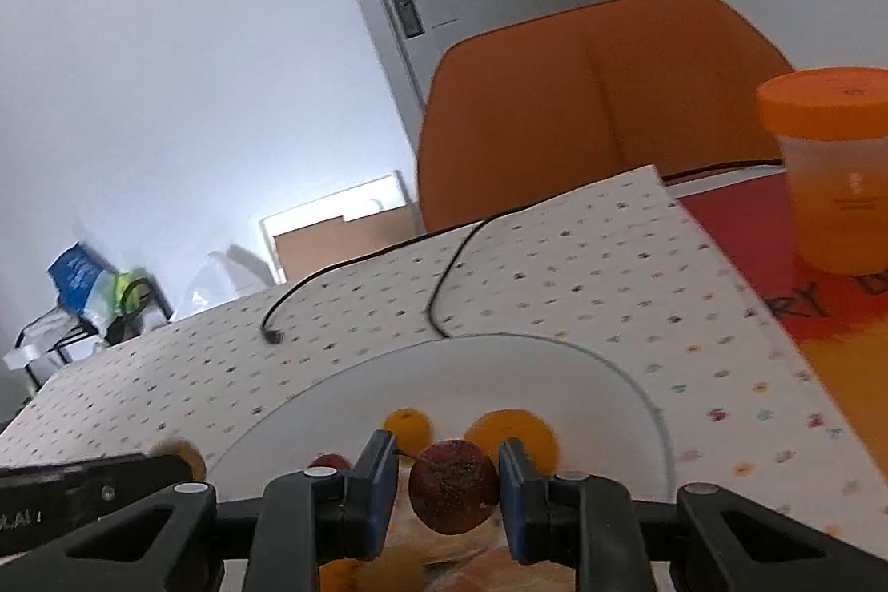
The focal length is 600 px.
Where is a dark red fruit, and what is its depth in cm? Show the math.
Pixel: (455, 478)
Endpoints: (453, 440), (453, 534)
Span in the image = 534 − 440 = 94 px
Physical span ≈ 2.1 cm
Distance from the camera = focal length × physical span ÷ span in the image = 600 × 2.1 ÷ 94 = 13.4 cm
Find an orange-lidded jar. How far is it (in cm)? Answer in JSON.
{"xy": [841, 124], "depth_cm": 25.1}
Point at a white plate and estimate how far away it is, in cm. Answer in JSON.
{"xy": [610, 432], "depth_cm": 22.3}
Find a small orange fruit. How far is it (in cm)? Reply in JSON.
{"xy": [410, 424], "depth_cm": 27.5}
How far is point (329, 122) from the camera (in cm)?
167.8
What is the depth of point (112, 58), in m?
1.574
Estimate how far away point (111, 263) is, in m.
1.893
